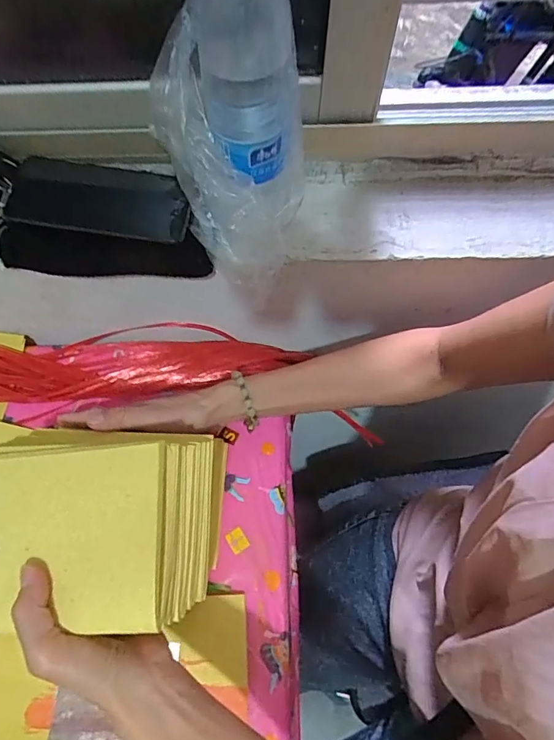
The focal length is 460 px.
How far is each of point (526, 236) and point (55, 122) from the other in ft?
1.484

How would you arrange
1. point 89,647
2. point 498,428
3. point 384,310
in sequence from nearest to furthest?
1. point 89,647
2. point 384,310
3. point 498,428

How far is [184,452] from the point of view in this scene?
341 millimetres

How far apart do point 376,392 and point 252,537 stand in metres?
0.186

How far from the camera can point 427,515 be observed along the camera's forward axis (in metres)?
0.524

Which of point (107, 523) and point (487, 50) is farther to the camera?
point (487, 50)

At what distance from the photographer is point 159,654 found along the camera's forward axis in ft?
0.990

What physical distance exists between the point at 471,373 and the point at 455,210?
168 millimetres

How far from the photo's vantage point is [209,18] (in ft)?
0.967

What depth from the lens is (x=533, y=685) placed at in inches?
9.33

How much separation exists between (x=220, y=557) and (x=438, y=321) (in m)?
0.348

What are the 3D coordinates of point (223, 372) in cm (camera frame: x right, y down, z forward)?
(-6.1, 0.2, 51.1)

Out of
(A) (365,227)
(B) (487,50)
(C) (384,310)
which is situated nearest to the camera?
(A) (365,227)

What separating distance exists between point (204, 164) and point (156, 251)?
0.094 m

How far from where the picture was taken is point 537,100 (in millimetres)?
546

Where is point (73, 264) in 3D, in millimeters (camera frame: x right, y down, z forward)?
(-190, -98, 411)

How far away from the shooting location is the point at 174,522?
31.8cm

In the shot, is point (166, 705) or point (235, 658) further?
point (235, 658)

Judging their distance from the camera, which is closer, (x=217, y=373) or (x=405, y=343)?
(x=405, y=343)

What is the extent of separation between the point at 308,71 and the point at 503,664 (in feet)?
1.450

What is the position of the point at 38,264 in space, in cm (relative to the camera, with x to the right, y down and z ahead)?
(-22.3, -9.9, 41.1)

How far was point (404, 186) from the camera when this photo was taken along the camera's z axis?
47.7cm

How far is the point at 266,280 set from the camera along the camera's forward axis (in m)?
0.399
